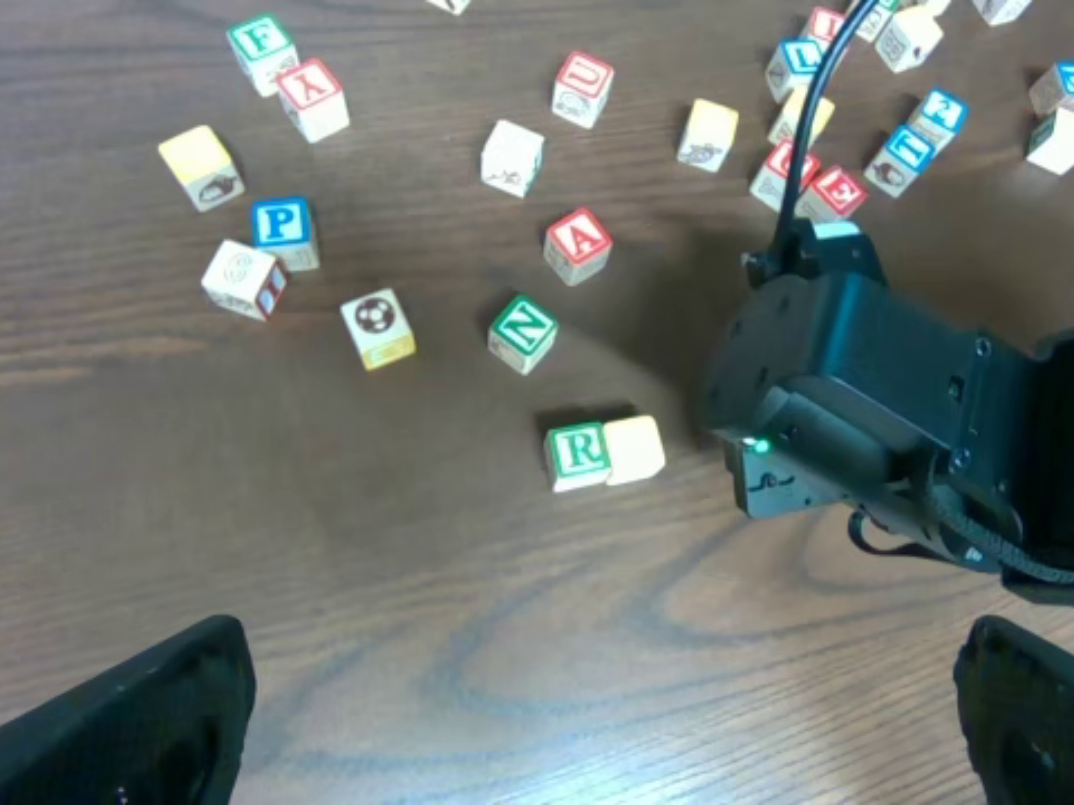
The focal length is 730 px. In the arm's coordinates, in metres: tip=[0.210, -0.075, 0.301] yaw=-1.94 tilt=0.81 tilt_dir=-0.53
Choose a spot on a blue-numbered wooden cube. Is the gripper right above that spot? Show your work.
Blue-numbered wooden cube: at (283, 220)
Going straight down, the gripper lands at: (494, 660)
Gap right in the picture: about -0.133 m
Gap up in the picture: about 0.230 m
Picture right, in the arm's axes = (cos(yaw), sin(yaw)) = (cos(-1.94), sin(-1.94)) = (-0.361, -0.933)
Picture up, in the arm's axes = (-sin(yaw), cos(yaw)) = (0.933, -0.361)
Move = gap right * picture right + gap up * picture up = -0.133 * (-0.361, -0.933) + 0.230 * (0.933, -0.361) = (0.263, 0.041) m
Target = tip + move = (0.210, -0.075) + (0.263, 0.041) = (0.473, -0.034) m
Distance to move = sqrt(0.263^2 + 0.041^2) = 0.266 m
Lined up (within 0.02 m)? 0.266 >= 0.02, so no
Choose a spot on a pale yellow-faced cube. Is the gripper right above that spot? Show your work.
Pale yellow-faced cube: at (193, 153)
Going straight down, the gripper lands at: (494, 660)
Gap right in the picture: about -0.187 m
Gap up in the picture: about 0.267 m
Picture right, in the arm's axes = (cos(yaw), sin(yaw)) = (cos(-1.94), sin(-1.94)) = (-0.361, -0.933)
Picture up, in the arm's axes = (-sin(yaw), cos(yaw)) = (0.933, -0.361)
Move = gap right * picture right + gap up * picture up = -0.187 * (-0.361, -0.933) + 0.267 * (0.933, -0.361) = (0.317, 0.078) m
Target = tip + move = (0.210, -0.075) + (0.317, 0.078) = (0.527, 0.003) m
Distance to move = sqrt(0.317^2 + 0.078^2) = 0.326 m
Lined up (within 0.02 m)? 0.326 >= 0.02, so no
